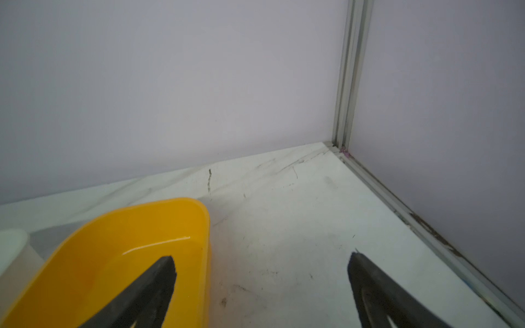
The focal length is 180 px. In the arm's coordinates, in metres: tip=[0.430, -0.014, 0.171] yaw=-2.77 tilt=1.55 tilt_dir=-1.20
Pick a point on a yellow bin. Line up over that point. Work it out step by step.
Yellow bin: pixel (113, 255)
Spot straight below the gripper: below the picture
Error right in the picture ≈ -0.202 m
Error up in the picture ≈ 0.100 m
Picture right, in the arm's axes = (cos(yaw), sin(yaw)) = (cos(-2.77), sin(-2.77)) = (-0.932, -0.363)
Picture up, in the arm's axes = (-sin(yaw), cos(yaw)) = (0.363, -0.932)
Move = error right · picture right + error up · picture up = -0.202 · (-0.932, -0.363) + 0.100 · (0.363, -0.932) = (0.225, -0.020) m
Target = tip + move = (0.430, -0.014) + (0.225, -0.020) = (0.655, -0.034) m
Distance to move = √(0.225² + (-0.020)²) = 0.226 m
Already lined up (within 0.02 m)? 0.226 ≥ 0.02, so no
